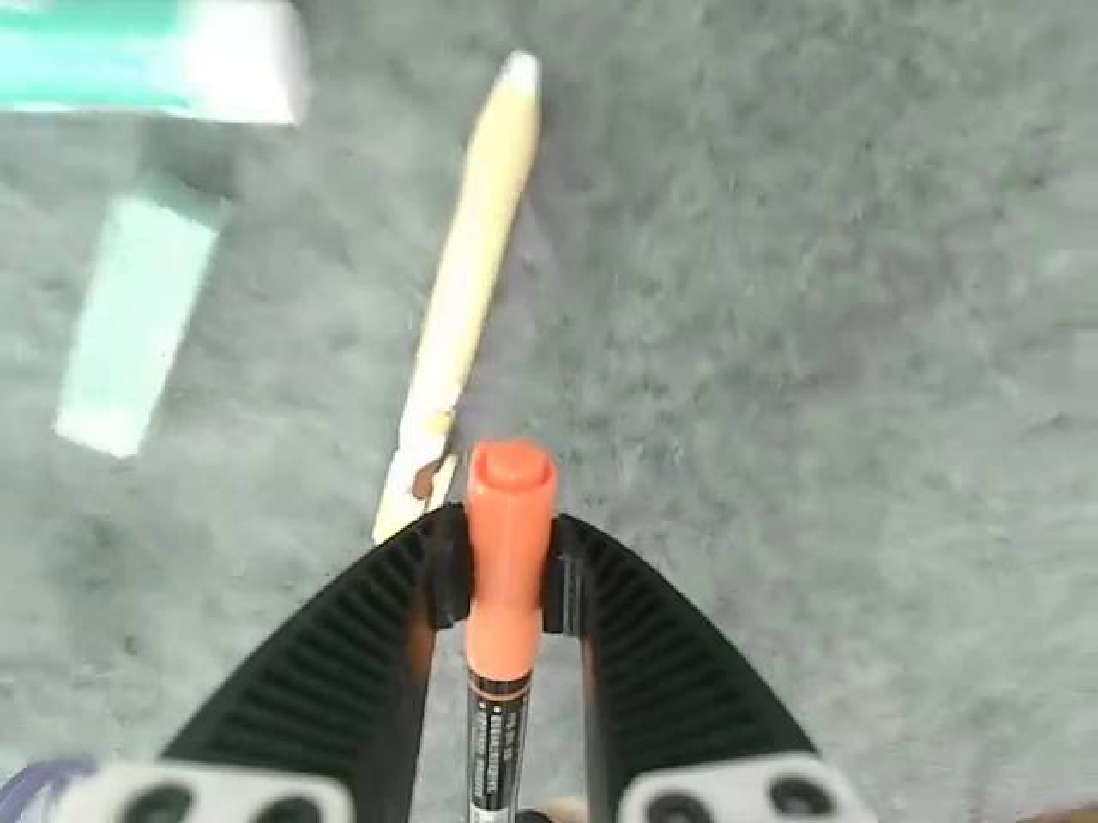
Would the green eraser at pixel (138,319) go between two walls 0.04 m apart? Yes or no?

yes

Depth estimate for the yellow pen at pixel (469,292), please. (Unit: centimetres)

16.7 cm

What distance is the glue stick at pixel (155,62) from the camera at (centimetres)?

13.3 cm

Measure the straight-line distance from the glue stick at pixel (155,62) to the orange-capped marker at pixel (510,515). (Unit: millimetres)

99 mm

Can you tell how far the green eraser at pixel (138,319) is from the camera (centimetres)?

16.2 cm

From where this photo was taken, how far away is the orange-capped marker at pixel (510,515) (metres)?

0.118 m

